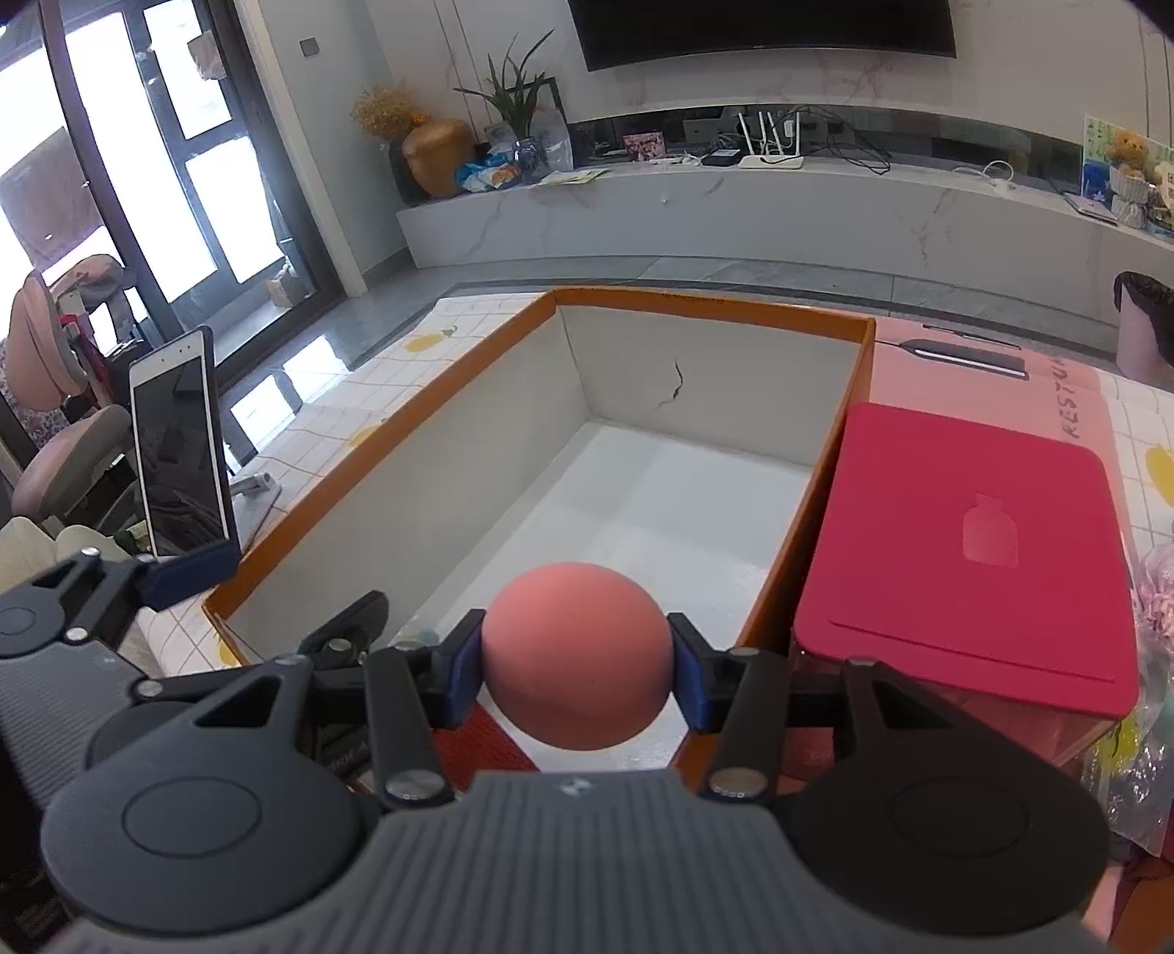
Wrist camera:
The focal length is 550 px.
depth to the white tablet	38 centimetres
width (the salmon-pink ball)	4 centimetres
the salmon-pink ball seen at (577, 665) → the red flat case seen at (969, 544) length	13 centimetres
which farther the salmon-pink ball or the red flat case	the red flat case
